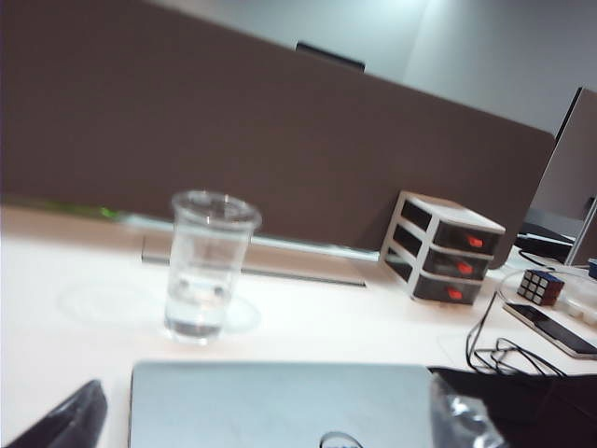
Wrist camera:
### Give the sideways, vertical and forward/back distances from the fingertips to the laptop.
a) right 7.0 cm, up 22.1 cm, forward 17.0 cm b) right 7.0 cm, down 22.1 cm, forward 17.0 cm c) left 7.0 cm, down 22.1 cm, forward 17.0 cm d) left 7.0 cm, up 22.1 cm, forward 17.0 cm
c

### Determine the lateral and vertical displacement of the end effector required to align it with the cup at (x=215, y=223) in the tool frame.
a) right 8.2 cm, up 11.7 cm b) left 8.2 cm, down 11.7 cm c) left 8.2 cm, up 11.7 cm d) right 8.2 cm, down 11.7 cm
b

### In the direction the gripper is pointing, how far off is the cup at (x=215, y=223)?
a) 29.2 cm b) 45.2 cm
a

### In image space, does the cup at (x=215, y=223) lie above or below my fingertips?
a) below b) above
b

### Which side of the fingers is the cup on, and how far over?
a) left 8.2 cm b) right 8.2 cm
a

